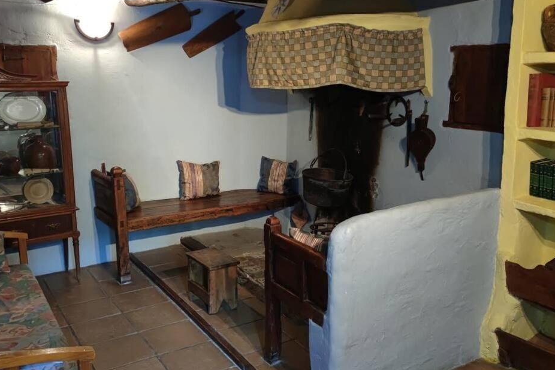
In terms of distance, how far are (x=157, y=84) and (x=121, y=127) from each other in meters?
0.54

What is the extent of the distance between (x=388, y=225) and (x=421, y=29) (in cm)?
182

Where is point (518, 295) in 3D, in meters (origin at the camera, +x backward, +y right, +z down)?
(-3.06, 1.43, 0.66)

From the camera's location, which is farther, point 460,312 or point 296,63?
point 296,63

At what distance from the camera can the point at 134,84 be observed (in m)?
4.84

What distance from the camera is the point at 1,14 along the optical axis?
417 centimetres

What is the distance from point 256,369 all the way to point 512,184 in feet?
6.09

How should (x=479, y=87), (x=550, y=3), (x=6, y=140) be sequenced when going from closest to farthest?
(x=550, y=3) < (x=479, y=87) < (x=6, y=140)

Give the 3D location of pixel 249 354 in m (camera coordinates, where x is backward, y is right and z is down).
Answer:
(-3.25, -0.18, 1.07)

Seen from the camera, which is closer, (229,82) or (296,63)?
(296,63)

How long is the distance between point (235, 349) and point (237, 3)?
3.35 m

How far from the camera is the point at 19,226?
161 inches

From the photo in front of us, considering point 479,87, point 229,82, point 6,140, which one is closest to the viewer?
point 479,87

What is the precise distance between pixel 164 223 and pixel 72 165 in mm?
912

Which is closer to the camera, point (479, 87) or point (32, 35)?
point (479, 87)

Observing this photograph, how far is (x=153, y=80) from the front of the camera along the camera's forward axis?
4949 mm

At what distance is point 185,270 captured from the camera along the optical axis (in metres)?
4.65

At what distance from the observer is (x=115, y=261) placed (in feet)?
16.4

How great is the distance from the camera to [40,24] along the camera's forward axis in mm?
4306

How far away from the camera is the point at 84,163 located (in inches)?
186

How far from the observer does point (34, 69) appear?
432 centimetres

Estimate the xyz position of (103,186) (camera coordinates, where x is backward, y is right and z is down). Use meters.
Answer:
(-4.51, -1.51, 0.02)

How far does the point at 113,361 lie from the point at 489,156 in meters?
2.76
